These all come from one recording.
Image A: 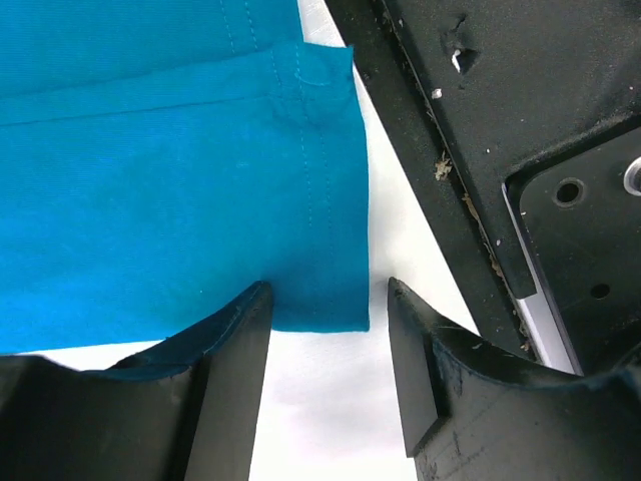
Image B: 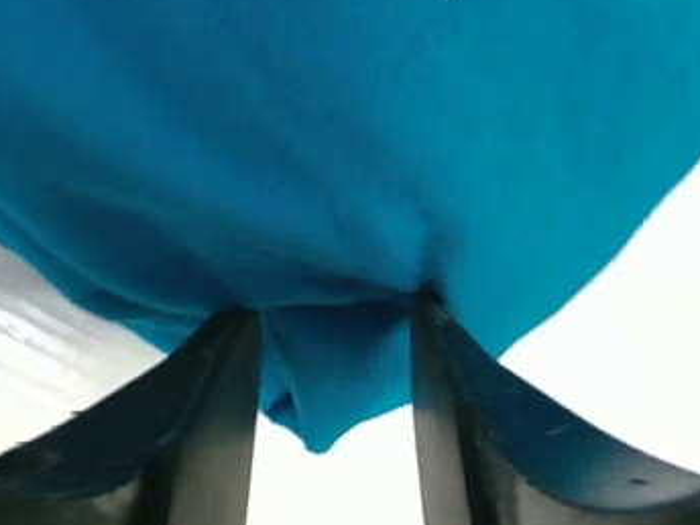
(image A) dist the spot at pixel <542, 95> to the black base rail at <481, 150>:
0.02 m
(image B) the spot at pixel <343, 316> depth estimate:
0.15 m
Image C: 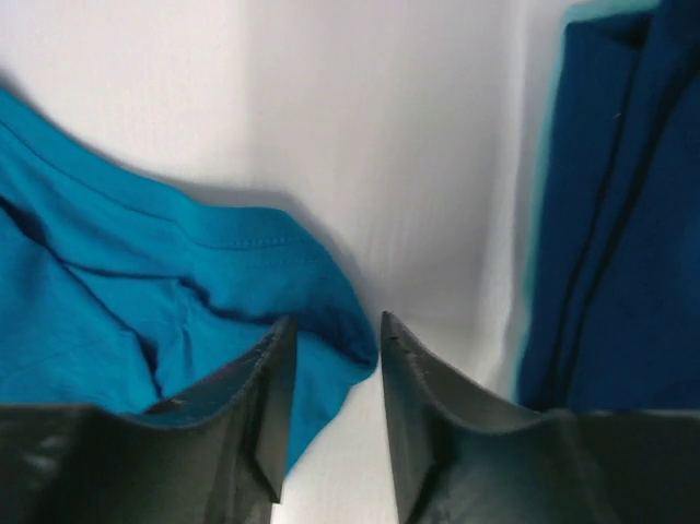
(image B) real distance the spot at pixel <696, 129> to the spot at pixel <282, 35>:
0.11 m
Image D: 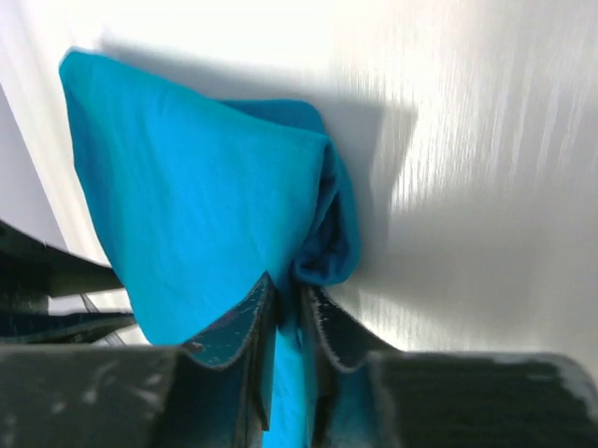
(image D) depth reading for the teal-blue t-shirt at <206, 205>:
0.17 m
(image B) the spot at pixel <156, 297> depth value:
0.13 m
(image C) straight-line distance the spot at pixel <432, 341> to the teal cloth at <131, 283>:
0.12 m
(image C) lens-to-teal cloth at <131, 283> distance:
0.17 m
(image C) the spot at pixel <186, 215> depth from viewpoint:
0.16 m
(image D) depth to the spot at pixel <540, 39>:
0.07 m
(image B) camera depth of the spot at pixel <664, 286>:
0.22 m
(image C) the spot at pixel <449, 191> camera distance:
0.14 m
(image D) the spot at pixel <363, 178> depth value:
0.11 m
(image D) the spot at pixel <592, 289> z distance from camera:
0.08 m
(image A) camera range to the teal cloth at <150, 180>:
0.14 m
